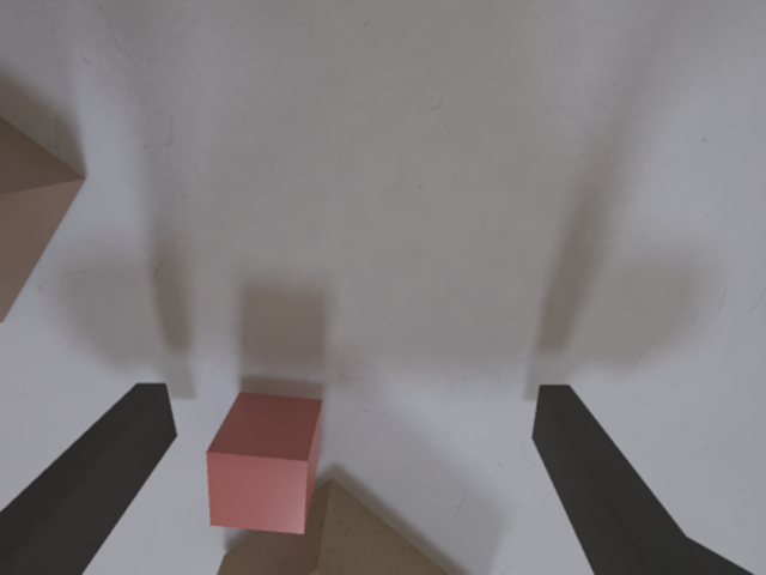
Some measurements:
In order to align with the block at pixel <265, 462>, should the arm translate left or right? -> Left
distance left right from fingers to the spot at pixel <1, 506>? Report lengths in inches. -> 4.9 in to the left
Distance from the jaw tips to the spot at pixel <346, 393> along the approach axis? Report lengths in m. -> 0.013 m
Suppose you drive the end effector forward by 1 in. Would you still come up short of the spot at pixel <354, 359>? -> Nope
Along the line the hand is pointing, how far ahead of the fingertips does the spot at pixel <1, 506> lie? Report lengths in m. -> 0.014 m
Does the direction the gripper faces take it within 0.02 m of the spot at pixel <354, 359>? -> Yep
